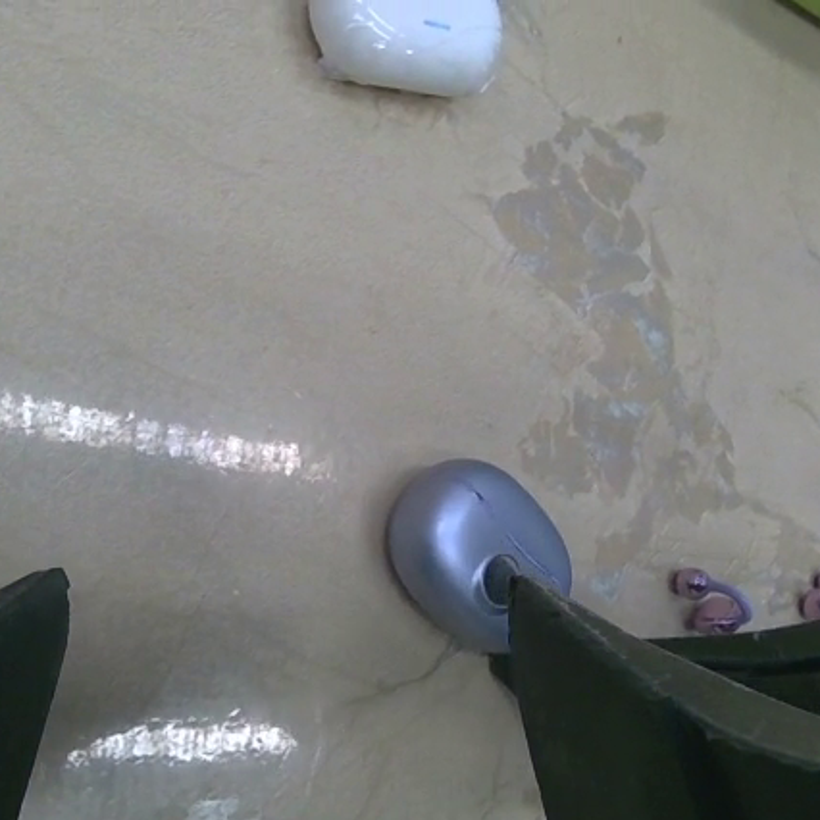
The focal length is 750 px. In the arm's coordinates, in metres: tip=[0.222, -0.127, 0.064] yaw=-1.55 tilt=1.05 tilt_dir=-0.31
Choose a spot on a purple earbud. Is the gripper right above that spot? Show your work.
Purple earbud: pixel (722, 615)
Where the gripper would land: (188, 583)
Offset right in the picture ≈ 0.213 m
Offset up in the picture ≈ -0.014 m
Picture right, in the arm's axes = (cos(yaw), sin(yaw)) = (cos(-1.55), sin(-1.55)) = (0.021, -1.000)
Picture up, in the arm's axes = (-sin(yaw), cos(yaw)) = (1.000, 0.021)
Move = offset right * picture right + offset up * picture up = 0.213 * (0.021, -1.000) + (-0.014) * (1.000, 0.021) = (-0.010, -0.213) m
Target = tip + move = (0.222, -0.127) + (-0.010, -0.213) = (0.212, -0.340) m
Length of the move = sqrt((-0.010)^2 + (-0.213)^2) = 0.213 m
Lined up (within 0.02 m)? 0.213 >= 0.02, so no
